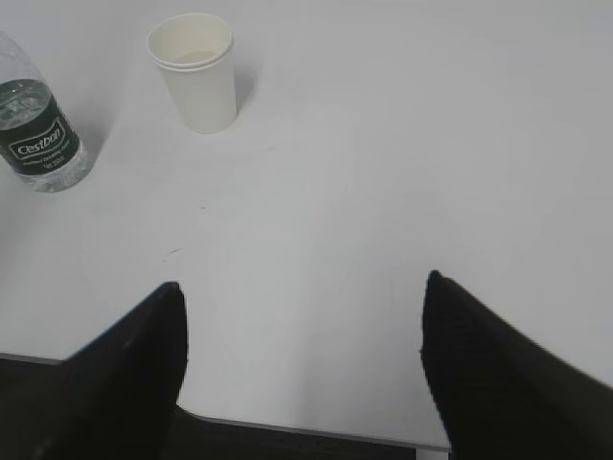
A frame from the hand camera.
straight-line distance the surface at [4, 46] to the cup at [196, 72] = 13.2 cm.
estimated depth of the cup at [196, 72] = 37.6 cm.
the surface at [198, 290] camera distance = 35.8 cm.
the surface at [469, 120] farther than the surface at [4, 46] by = 12.1 cm.
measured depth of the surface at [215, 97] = 40.4 cm.
